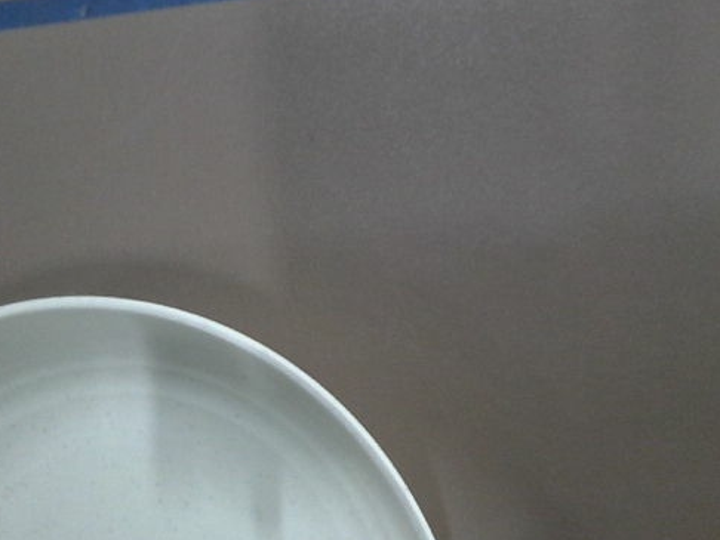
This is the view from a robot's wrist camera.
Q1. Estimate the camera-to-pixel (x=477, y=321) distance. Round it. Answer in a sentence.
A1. The range from the camera to pixel (x=477, y=321) is 20 centimetres.

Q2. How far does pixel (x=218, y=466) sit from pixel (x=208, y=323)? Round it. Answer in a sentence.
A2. The distance separating pixel (x=208, y=323) and pixel (x=218, y=466) is roughly 4 centimetres.

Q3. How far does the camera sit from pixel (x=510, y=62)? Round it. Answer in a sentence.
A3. Pixel (x=510, y=62) is at a depth of 20 centimetres.

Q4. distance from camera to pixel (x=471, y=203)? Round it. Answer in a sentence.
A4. The distance from the camera to pixel (x=471, y=203) is 20 centimetres.

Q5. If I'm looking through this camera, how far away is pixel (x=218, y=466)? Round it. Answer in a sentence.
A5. From the viewpoint of this photo, pixel (x=218, y=466) is 20 centimetres away.

